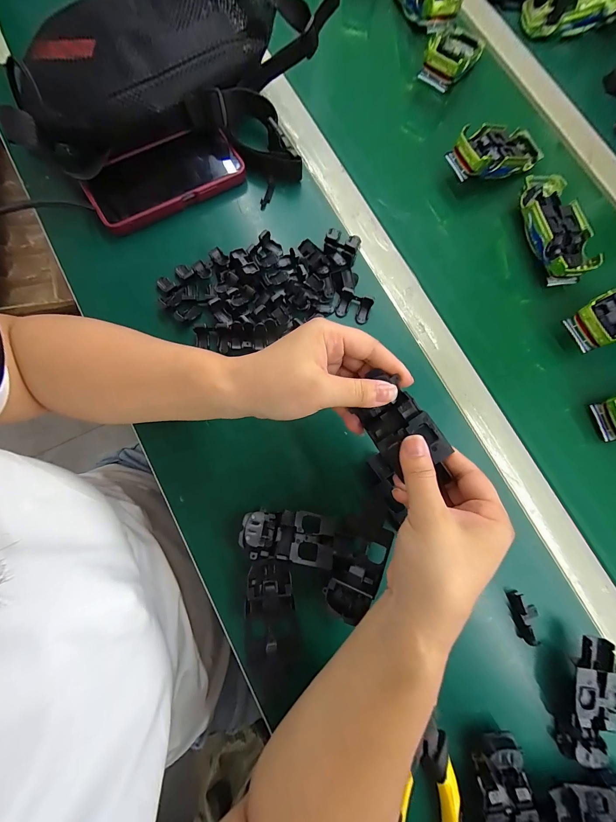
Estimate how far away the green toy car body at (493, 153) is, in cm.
38.6
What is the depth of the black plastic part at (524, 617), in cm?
29.3
